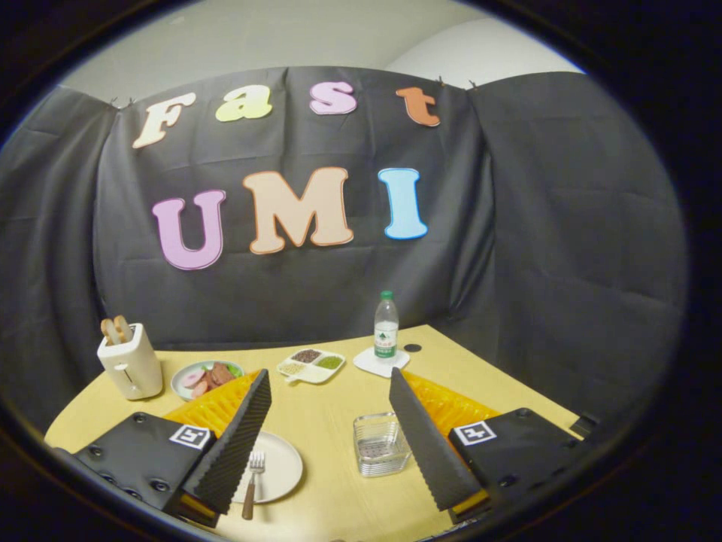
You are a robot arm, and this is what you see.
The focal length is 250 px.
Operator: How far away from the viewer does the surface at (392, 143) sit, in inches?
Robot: 35.4 in
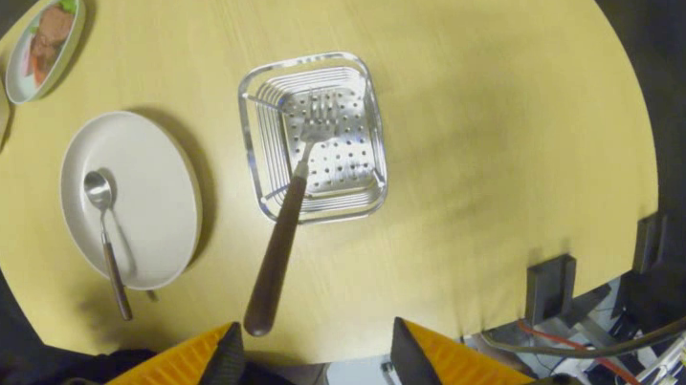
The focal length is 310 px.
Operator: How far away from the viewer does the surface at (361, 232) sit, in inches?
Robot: 11.4 in
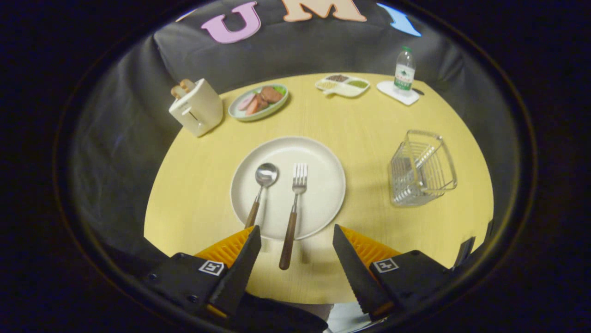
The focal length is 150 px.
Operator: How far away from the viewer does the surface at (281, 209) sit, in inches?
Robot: 10.0 in
